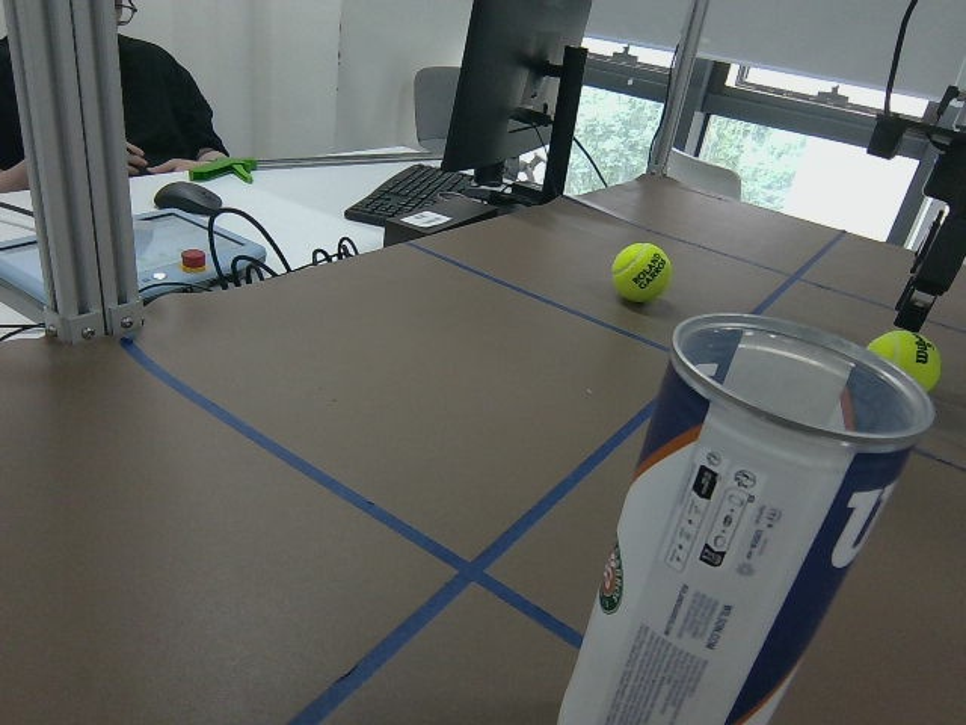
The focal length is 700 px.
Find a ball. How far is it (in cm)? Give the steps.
Position in the image: (642, 265)
Endpoints: (612, 272), (670, 272)
Apparent size = 670 − 612 = 58 px
Real size ≈ 6.6 cm
Depth = focal length × real size ÷ apparent size = 700 × 6.6 ÷ 58 = 79.7 cm
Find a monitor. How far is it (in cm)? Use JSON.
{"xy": [521, 71], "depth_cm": 120.5}
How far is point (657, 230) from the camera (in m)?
1.113
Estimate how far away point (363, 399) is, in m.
0.555
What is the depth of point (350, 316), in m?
0.681
